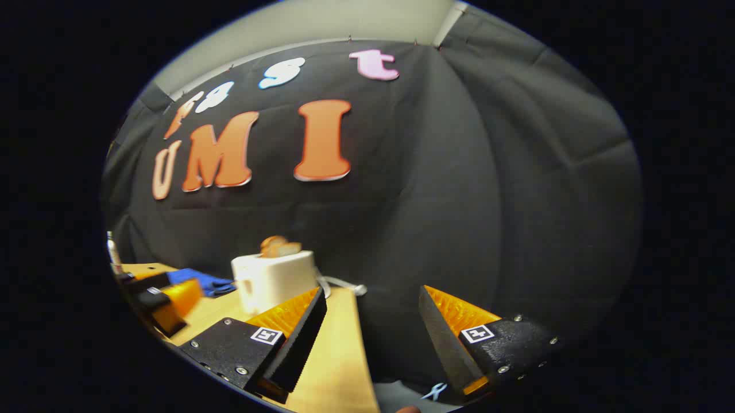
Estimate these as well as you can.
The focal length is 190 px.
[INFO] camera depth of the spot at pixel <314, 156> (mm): 528
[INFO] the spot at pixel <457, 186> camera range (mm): 502
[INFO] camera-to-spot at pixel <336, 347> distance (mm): 268
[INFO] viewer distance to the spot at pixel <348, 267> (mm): 560
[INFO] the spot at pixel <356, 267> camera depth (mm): 558
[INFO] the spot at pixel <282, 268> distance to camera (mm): 391
